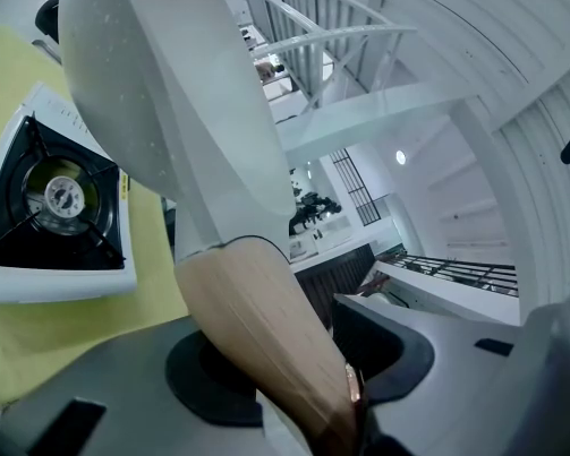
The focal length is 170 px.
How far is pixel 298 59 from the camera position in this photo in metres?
0.864

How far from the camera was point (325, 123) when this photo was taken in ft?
2.861

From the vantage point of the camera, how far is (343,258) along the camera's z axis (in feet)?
8.684

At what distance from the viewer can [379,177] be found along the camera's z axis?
19.386 feet

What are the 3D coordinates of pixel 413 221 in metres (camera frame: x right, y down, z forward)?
(5.205, -0.207, 5.913)

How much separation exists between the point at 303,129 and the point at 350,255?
7.324ft

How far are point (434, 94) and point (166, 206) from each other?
2022 mm

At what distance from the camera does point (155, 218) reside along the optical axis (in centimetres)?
43.4

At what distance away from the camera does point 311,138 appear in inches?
34.78

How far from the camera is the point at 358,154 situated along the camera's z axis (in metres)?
5.985

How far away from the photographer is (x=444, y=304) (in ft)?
6.470

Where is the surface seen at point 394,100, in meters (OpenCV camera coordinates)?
(0.703, -0.826, 0.804)

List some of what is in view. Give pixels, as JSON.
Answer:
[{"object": "tilted pan", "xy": [166, 70]}, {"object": "white gas stove", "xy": [52, 199]}, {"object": "handle", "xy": [268, 342]}]

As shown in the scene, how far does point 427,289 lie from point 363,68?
3.488 metres
